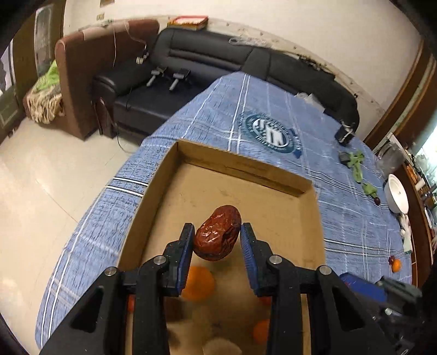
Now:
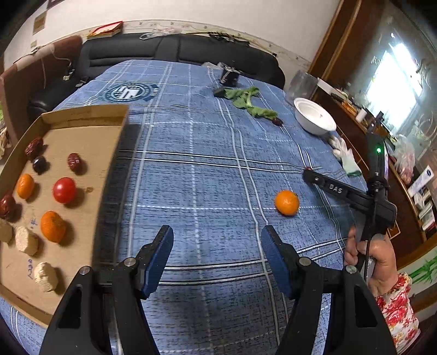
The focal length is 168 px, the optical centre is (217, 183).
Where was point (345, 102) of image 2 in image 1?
[410, 167]
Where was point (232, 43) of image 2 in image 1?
[318, 72]
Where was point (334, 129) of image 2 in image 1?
[405, 209]
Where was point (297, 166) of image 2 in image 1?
[385, 251]
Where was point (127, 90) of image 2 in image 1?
[269, 129]
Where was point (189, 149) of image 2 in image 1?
[343, 237]
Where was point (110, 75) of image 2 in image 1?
[233, 91]
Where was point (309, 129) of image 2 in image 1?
[392, 209]
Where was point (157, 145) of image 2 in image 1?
[326, 231]
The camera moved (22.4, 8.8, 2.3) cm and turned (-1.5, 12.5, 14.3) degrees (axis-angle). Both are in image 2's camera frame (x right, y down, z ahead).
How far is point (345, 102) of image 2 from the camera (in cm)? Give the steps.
Same point in image 1: (410, 167)
Lens distortion: too large to triangulate
Depth ~ 67.8 cm
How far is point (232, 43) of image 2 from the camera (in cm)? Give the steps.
Same point in image 1: (318, 72)
Lens distortion: too large to triangulate
Depth ~ 98.8 cm
